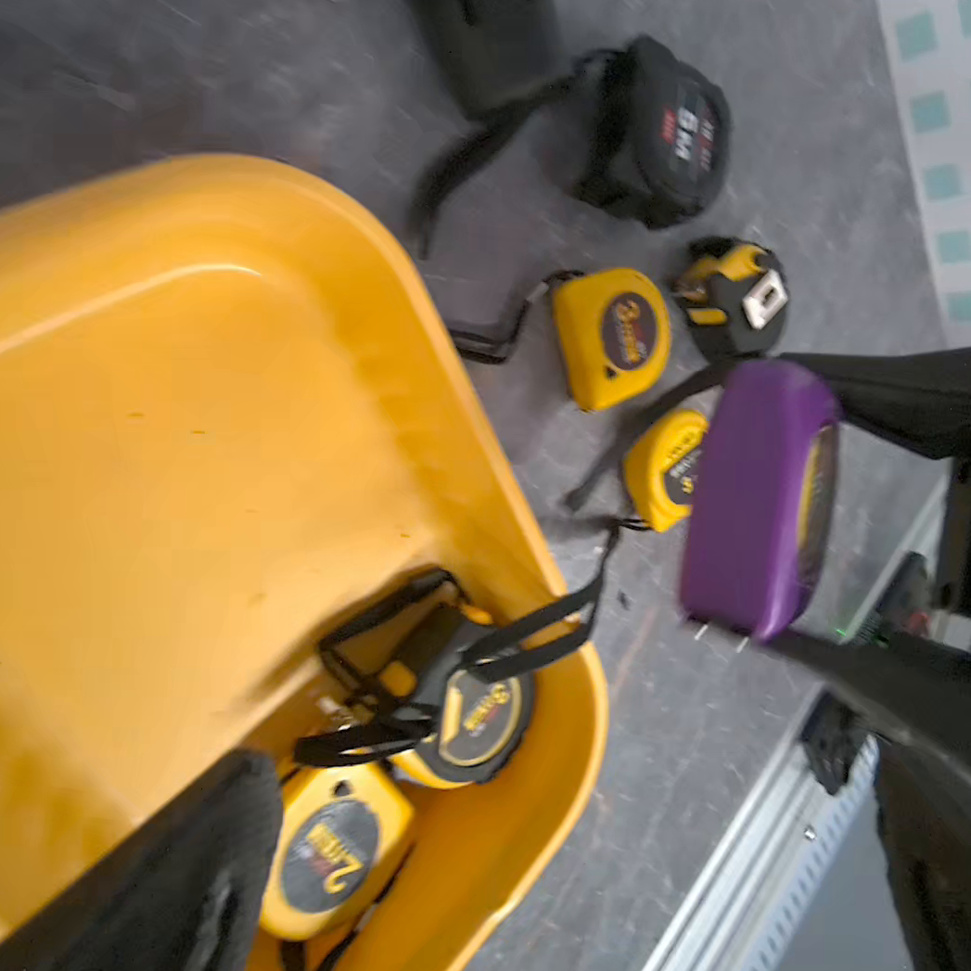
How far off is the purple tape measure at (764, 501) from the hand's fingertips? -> ~10.2 cm
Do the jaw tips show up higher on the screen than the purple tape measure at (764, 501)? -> no
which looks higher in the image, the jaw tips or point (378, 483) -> point (378, 483)
